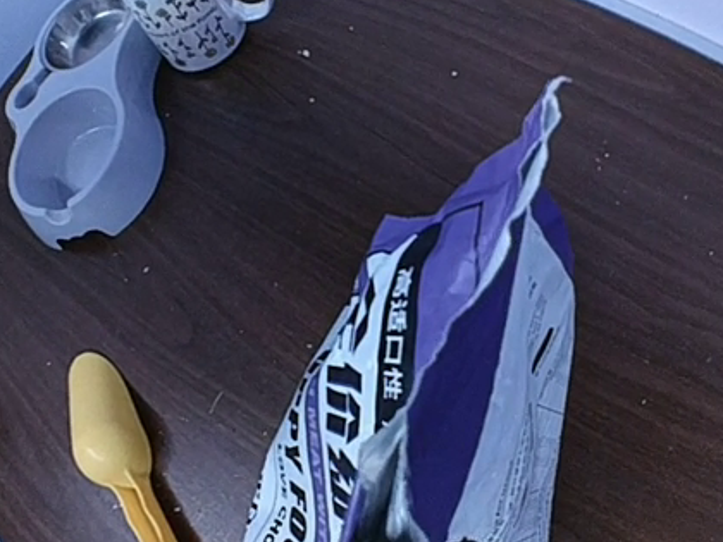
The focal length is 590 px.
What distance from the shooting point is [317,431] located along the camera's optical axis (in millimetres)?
199

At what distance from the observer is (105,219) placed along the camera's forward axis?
0.47 metres

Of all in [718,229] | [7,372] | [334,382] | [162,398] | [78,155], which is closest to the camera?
[334,382]

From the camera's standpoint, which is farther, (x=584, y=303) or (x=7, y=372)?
(x=7, y=372)

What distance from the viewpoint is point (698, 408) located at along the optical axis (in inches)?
13.52

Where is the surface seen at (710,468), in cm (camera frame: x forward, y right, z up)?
(32.9, 23.1, -13.6)

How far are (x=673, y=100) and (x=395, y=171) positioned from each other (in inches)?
9.41

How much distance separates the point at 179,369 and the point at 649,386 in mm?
343

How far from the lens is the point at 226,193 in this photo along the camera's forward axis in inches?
18.69

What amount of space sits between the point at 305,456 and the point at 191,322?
0.26 meters

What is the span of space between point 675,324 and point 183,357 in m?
0.36

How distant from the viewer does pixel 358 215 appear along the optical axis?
0.44 meters

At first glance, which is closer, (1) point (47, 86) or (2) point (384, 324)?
(2) point (384, 324)

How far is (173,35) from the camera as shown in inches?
18.40

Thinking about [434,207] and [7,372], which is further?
[7,372]

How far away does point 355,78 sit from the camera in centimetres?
48.5

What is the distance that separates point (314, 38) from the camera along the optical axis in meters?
0.51

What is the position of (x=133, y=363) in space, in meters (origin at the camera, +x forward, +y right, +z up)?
(0.445, -0.184, -0.075)

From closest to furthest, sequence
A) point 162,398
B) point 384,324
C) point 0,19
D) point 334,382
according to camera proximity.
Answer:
point 384,324
point 334,382
point 162,398
point 0,19

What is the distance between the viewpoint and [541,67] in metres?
0.45

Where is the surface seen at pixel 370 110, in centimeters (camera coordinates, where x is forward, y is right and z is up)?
(47.0, 0.7, 13.2)

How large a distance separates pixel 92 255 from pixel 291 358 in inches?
8.53

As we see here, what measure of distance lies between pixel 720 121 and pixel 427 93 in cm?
24.6
